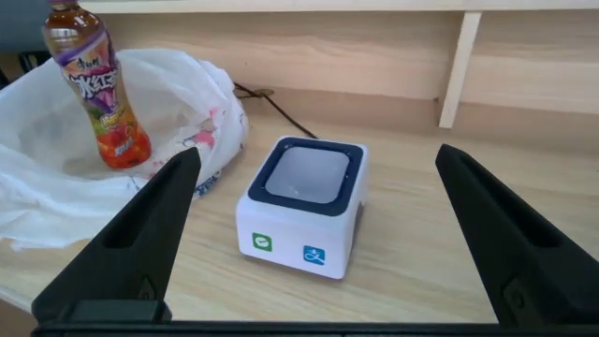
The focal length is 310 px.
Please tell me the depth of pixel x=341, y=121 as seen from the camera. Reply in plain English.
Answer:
Somewhere near 51.2 cm.
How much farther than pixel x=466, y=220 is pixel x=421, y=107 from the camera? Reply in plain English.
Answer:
Looks like 42.8 cm.
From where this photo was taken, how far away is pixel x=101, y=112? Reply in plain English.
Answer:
Maybe 39.1 cm.
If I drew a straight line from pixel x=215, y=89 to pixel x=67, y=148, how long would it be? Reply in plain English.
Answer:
Roughly 23.0 cm.
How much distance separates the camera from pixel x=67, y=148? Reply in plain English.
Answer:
It's 44.7 cm away.
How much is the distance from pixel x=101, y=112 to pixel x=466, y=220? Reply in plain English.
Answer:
Roughly 43.0 cm.
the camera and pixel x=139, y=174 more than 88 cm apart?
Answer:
No
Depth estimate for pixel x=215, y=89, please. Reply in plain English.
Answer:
47.4 cm.
